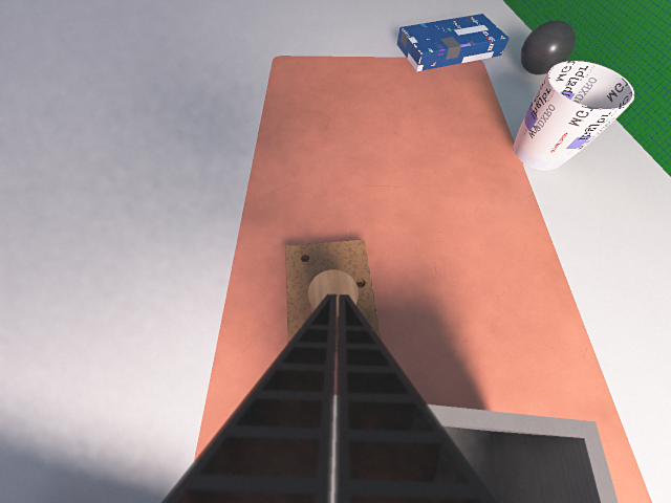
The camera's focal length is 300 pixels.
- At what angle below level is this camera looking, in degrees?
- 61 degrees
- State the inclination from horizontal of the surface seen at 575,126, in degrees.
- 87 degrees
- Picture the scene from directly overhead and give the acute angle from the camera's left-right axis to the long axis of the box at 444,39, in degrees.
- 18 degrees
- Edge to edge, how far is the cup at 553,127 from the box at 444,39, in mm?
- 142 mm
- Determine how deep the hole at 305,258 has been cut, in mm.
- 6 mm
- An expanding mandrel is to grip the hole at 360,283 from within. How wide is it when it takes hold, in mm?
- 8 mm
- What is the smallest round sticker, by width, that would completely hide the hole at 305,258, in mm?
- 7 mm
